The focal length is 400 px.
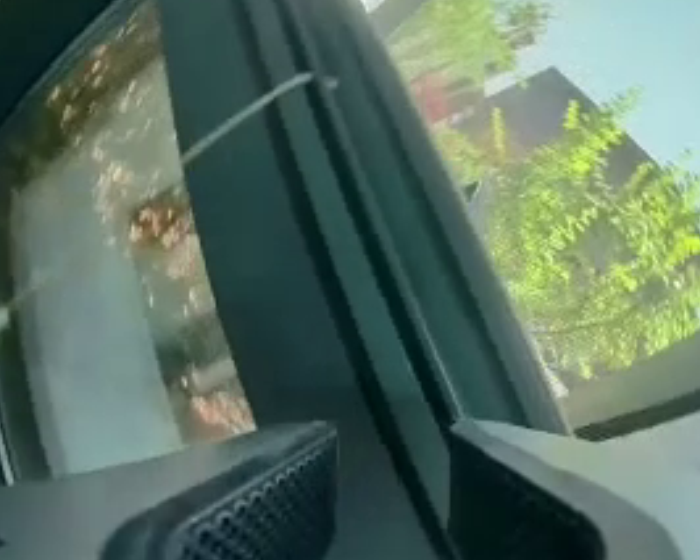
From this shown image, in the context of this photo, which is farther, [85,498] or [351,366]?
[351,366]

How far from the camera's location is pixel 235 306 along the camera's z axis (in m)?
0.200

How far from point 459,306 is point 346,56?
129 millimetres

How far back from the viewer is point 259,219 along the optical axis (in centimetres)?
19.3

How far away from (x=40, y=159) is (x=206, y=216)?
1.657ft

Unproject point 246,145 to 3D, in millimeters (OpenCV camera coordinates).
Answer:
(-55, -68, 197)

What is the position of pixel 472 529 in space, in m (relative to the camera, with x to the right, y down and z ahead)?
(0.033, 0.071, 0.102)

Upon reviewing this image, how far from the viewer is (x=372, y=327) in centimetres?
16.2

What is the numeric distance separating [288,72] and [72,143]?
1.523 feet

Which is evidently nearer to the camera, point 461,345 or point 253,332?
point 461,345

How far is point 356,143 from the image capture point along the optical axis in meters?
0.171

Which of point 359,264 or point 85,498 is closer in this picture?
point 85,498

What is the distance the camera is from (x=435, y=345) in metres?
0.156

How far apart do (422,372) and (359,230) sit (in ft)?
0.208

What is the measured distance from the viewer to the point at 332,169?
0.171 m

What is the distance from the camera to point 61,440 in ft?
1.515

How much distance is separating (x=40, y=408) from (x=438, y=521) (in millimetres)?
565

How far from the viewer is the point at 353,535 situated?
0.567 ft

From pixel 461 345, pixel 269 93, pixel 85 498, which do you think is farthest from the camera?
pixel 269 93

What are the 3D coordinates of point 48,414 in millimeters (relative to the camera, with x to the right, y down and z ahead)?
(-401, 187, 471)

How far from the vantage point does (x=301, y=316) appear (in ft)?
0.599

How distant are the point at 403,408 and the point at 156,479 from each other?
0.335 ft

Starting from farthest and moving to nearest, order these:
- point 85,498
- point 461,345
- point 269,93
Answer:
point 269,93 → point 461,345 → point 85,498
